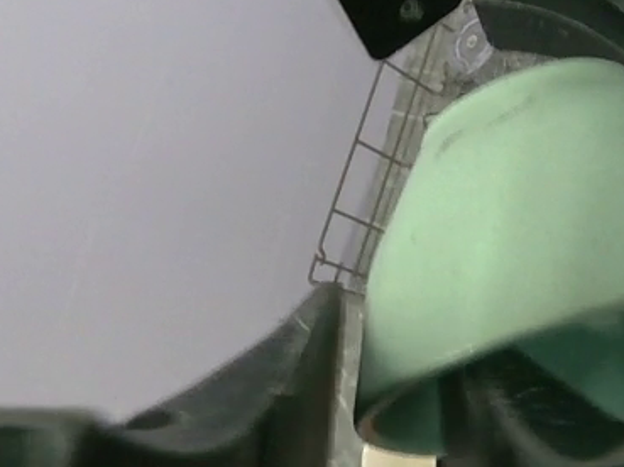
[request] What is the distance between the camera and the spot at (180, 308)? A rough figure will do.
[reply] about 70 cm
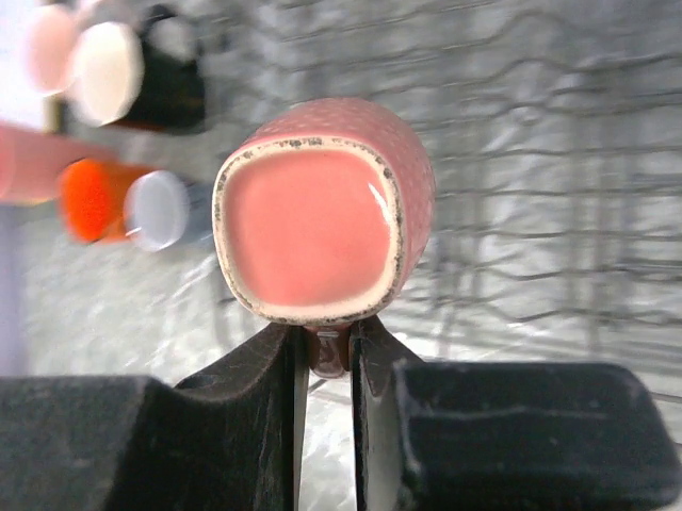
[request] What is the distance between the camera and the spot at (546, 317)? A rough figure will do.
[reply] about 32 cm
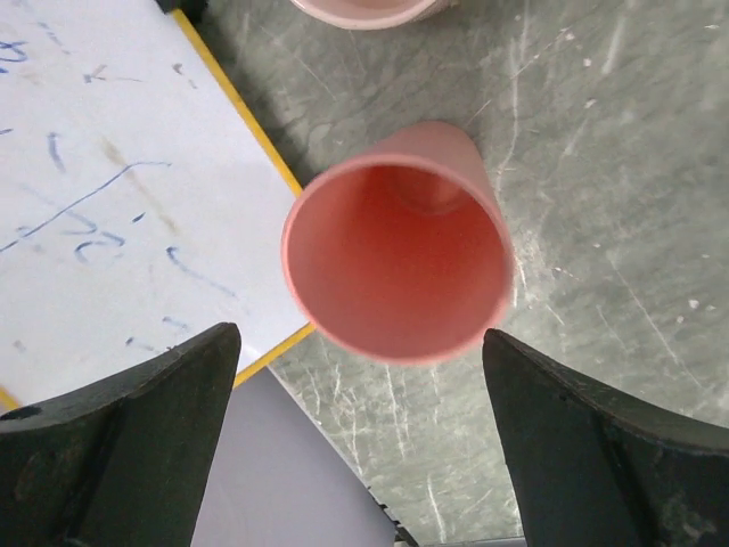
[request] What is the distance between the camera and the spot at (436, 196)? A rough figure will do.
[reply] about 28 cm
